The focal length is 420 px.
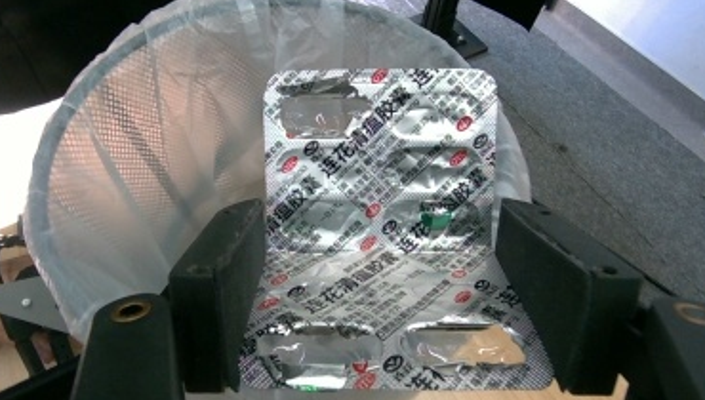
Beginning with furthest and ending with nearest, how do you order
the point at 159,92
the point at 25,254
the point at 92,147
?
the point at 25,254, the point at 159,92, the point at 92,147

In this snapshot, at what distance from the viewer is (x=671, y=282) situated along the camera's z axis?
1.133m

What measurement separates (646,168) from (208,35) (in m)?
1.492

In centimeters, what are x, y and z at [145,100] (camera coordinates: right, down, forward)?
(-12.9, -6.2, 25.5)

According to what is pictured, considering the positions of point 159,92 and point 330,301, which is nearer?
point 330,301

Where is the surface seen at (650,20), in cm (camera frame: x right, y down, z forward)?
(103.8, -62.7, 146.0)

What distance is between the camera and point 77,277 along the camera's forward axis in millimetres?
165

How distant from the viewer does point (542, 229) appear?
87 millimetres

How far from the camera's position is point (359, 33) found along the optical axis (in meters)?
0.268

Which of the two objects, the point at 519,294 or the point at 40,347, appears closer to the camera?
the point at 519,294

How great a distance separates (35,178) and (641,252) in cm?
139.3

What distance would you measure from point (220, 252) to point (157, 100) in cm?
22.4

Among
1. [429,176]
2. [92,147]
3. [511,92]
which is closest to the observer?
[429,176]

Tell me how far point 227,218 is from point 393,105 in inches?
2.51

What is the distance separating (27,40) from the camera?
0.990 metres

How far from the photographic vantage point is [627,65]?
1570 millimetres

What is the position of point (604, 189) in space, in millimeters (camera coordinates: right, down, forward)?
(778, -32, 1287)

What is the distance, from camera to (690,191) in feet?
4.247

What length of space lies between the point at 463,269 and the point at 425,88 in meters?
0.055

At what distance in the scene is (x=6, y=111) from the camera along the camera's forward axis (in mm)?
1093

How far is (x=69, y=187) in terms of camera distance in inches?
7.97

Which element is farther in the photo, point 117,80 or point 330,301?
point 117,80

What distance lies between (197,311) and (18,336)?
357 millimetres
